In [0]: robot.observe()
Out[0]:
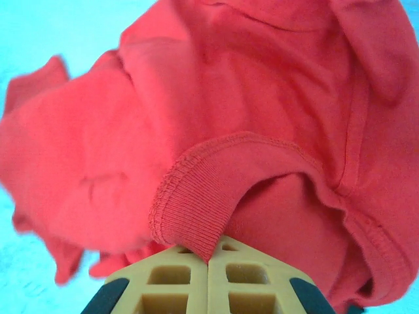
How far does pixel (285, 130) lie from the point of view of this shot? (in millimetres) 196
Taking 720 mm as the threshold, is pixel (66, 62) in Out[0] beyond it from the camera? Nope
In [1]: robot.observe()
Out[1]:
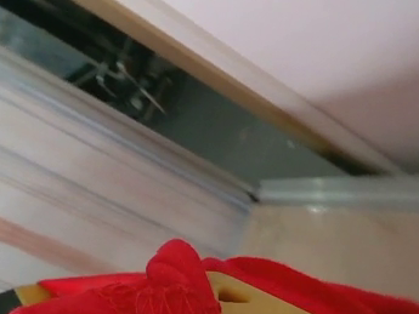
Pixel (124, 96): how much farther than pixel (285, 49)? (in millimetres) 3390
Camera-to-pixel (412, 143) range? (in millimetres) 698
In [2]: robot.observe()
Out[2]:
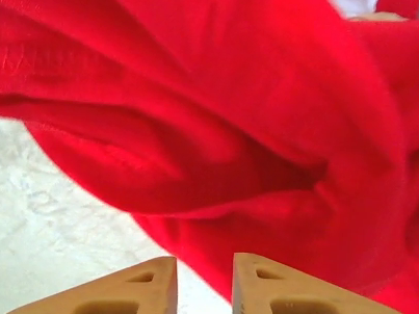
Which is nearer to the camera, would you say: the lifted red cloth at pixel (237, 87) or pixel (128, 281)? pixel (128, 281)
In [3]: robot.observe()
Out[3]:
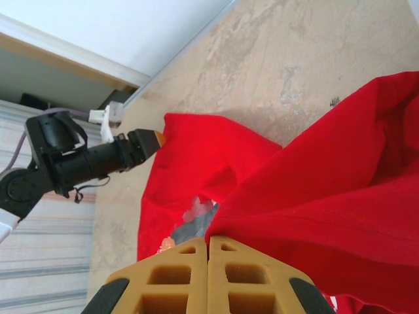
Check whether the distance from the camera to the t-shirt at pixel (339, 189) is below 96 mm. Nope
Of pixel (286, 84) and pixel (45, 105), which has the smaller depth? pixel (286, 84)
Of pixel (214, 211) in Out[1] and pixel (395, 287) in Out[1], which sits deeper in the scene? pixel (214, 211) in Out[1]
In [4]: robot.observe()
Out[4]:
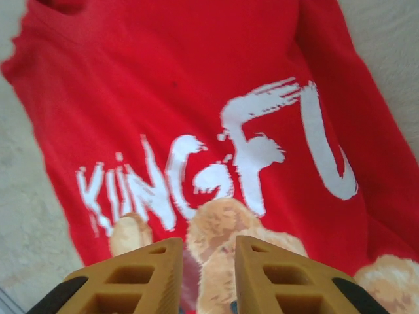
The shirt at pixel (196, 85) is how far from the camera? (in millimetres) 136
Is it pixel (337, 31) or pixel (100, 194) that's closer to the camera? pixel (337, 31)
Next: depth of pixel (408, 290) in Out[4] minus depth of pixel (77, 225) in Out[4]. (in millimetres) -144
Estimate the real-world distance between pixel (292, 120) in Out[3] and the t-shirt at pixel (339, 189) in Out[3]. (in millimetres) 173
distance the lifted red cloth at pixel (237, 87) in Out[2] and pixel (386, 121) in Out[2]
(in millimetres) 44
